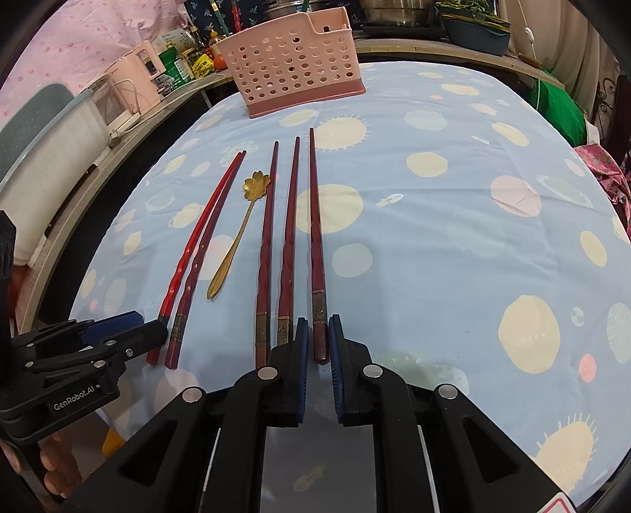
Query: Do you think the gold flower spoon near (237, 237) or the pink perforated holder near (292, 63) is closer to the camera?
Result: the gold flower spoon
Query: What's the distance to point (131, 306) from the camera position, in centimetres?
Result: approx. 17.6 centimetres
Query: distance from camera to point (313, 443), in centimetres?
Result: approx. 9.5 centimetres
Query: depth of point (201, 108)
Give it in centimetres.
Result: approx. 56.8 centimetres
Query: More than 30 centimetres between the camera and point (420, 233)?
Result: no
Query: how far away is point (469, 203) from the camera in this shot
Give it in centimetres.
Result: approx. 14.3 centimetres
